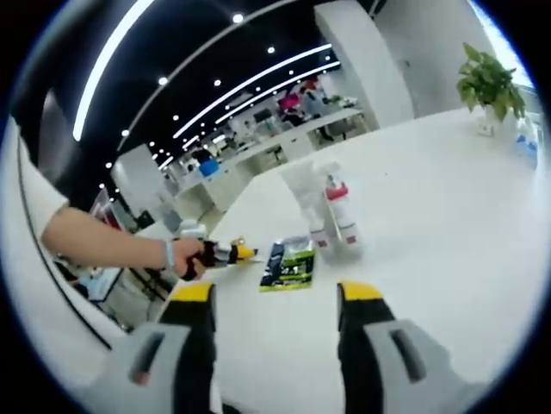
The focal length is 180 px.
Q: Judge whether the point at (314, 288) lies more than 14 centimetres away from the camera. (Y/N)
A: Y
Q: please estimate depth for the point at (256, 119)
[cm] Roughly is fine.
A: Looks like 515 centimetres.
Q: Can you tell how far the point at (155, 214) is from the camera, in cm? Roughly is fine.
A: I'd say 375 centimetres.
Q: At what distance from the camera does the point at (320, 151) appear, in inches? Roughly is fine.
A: About 41 inches from the camera.
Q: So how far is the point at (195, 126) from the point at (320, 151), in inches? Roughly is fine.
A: It comes to 209 inches.
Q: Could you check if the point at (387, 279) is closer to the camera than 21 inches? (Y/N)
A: Y
